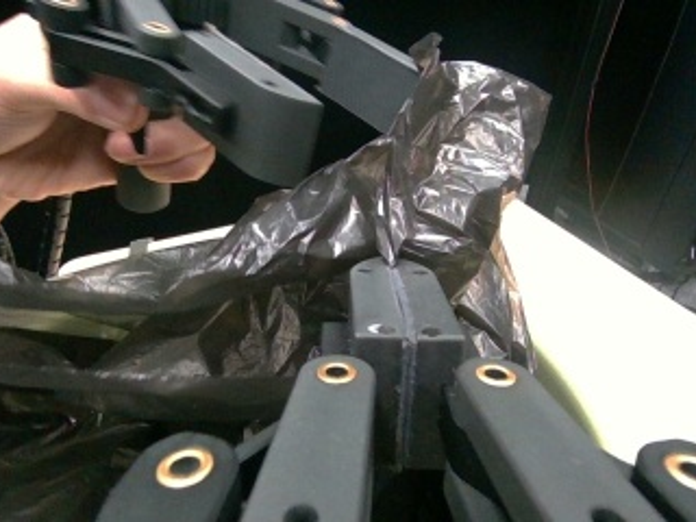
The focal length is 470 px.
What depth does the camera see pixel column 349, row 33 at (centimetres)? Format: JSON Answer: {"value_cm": 15.7}
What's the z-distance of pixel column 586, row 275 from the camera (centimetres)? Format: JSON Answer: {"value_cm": 54.9}
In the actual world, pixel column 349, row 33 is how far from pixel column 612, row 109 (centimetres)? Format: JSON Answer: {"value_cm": 153.9}
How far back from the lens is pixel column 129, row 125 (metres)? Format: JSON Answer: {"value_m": 0.173}
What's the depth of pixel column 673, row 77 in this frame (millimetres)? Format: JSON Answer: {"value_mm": 1293}
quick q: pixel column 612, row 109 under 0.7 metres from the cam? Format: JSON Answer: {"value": false}
